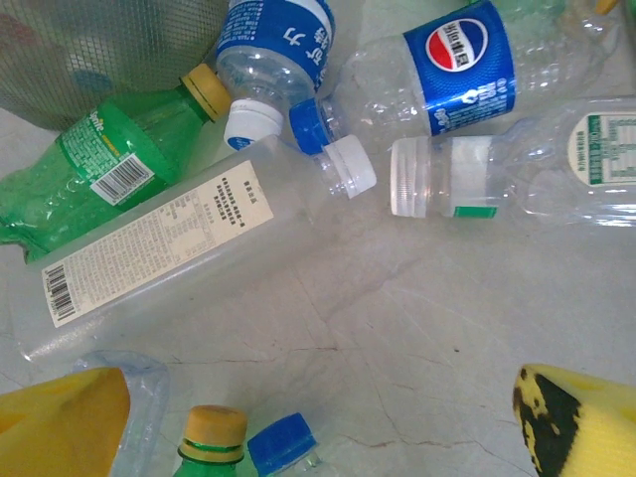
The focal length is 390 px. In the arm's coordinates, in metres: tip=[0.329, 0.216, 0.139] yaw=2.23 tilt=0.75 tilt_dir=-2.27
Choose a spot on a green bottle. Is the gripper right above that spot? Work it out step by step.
Green bottle: at (211, 449)
Spot straight below the gripper: (365, 363)
Error right in the picture: about -0.070 m
Error up in the picture: about -0.036 m
Picture right, in the arm's axes = (cos(yaw), sin(yaw)) = (cos(2.23), sin(2.23)) = (-0.612, 0.790)
Picture up, in the arm's axes = (-sin(yaw), cos(yaw)) = (-0.790, -0.612)
Move = error right * picture right + error up * picture up = -0.070 * (-0.612, 0.790) + (-0.036) * (-0.790, -0.612) = (0.071, -0.033) m
New position = tip + move = (0.329, 0.216) + (0.071, -0.033) = (0.400, 0.183) m
Length of the move = sqrt(0.071^2 + (-0.033)^2) = 0.078 m
Lined up (within 0.02 m)? 0.078 >= 0.02, so no
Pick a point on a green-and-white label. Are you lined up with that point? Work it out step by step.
Green-and-white label: at (601, 149)
Spot straight below the gripper: (365, 363)
Error right in the picture: about 0.103 m
Error up in the picture: about 0.082 m
Picture right, in the arm's axes = (cos(yaw), sin(yaw)) = (cos(2.23), sin(2.23)) = (-0.612, 0.790)
Picture up, in the arm's axes = (-sin(yaw), cos(yaw)) = (-0.790, -0.612)
Move = error right * picture right + error up * picture up = 0.103 * (-0.612, 0.790) + 0.082 * (-0.790, -0.612) = (-0.128, 0.031) m
New position = tip + move = (0.329, 0.216) + (-0.128, 0.031) = (0.201, 0.247) m
Length of the move = sqrt((-0.128)^2 + 0.031^2) = 0.132 m
Lined up (within 0.02 m)? 0.132 >= 0.02, so no
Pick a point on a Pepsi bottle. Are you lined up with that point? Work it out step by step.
Pepsi bottle: at (491, 59)
Spot straight below the gripper: (365, 363)
Error right in the picture: about 0.070 m
Error up in the picture: about 0.136 m
Picture right, in the arm's axes = (cos(yaw), sin(yaw)) = (cos(2.23), sin(2.23)) = (-0.612, 0.790)
Picture up, in the arm's axes = (-sin(yaw), cos(yaw)) = (-0.790, -0.612)
Move = error right * picture right + error up * picture up = 0.070 * (-0.612, 0.790) + 0.136 * (-0.790, -0.612) = (-0.150, -0.028) m
New position = tip + move = (0.329, 0.216) + (-0.150, -0.028) = (0.179, 0.188) m
Length of the move = sqrt((-0.150)^2 + (-0.028)^2) = 0.153 m
Lined up (within 0.02 m)? 0.153 >= 0.02, so no
